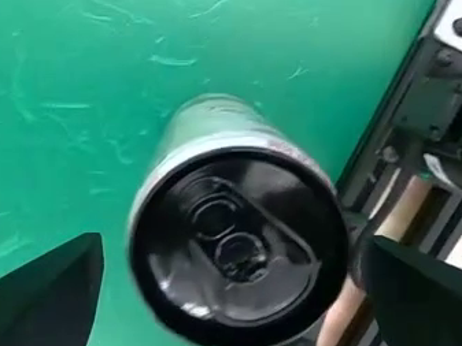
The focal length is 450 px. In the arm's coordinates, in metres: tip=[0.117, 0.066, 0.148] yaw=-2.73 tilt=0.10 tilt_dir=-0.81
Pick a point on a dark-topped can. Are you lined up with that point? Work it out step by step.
Dark-topped can: at (236, 257)
Spot straight below the gripper: (236, 252)
Error right in the image ≈ -0.001 m
Error up in the image ≈ 0.005 m
Image right, in the arm's axes = (cos(yaw), sin(yaw)) = (cos(-2.73), sin(-2.73)) = (-0.916, -0.400)
Image up, in the arm's axes = (-sin(yaw), cos(yaw)) = (0.400, -0.916)
Move = error right · image right + error up · image up = -0.001 · (-0.916, -0.400) + 0.005 · (0.400, -0.916) = (0.003, -0.004) m
New position = tip + move = (0.117, 0.066) + (0.003, -0.004) = (0.120, 0.062) m
Length of the move = √(0.003² + (-0.004)²) = 0.005 m
Lined up (within 0.02 m)? 0.005 < 0.02, so yes
